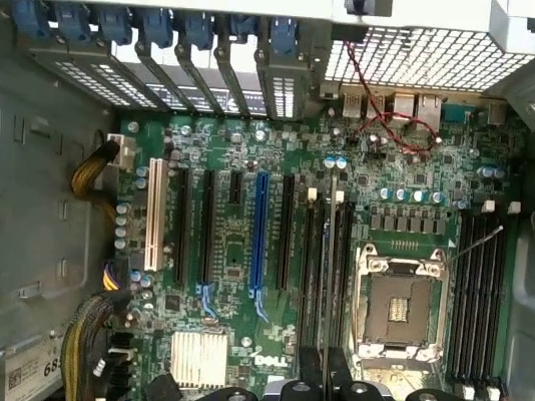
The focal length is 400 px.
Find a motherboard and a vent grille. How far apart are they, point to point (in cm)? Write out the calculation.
Motherboard: at (272, 240), depth ≈ 31.7 cm
Vent grille: at (396, 57), depth ≈ 22.7 cm
Difference across the image ≈ 12.9 cm
Depth difference = 31.7 - 22.7 = 9.0 cm
Distance = sqrt(difference across the image^2 + depth difference^2) = sqrt(12.9^2 + 9.0^2) = 15.7 cm
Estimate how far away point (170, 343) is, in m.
0.32
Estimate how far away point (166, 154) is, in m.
0.31
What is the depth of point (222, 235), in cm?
31.7
